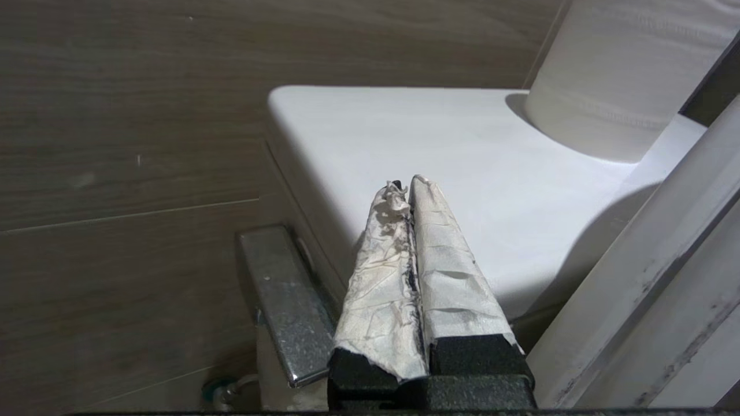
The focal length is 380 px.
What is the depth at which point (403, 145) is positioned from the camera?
210mm

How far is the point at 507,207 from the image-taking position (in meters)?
0.18

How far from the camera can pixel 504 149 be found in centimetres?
22.8

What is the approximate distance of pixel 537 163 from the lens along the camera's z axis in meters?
0.22

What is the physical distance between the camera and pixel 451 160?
0.21m

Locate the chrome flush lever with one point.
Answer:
[282, 300]

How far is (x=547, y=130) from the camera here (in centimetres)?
25.6

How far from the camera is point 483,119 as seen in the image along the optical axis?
259 mm
